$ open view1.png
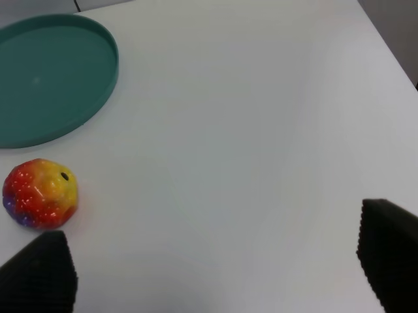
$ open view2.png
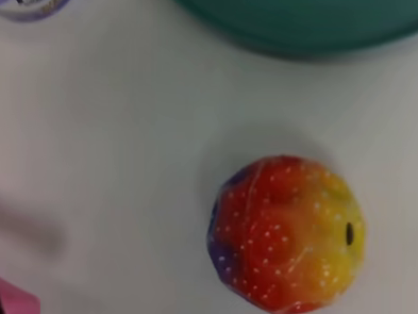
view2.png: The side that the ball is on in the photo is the right.
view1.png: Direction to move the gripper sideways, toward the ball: left.
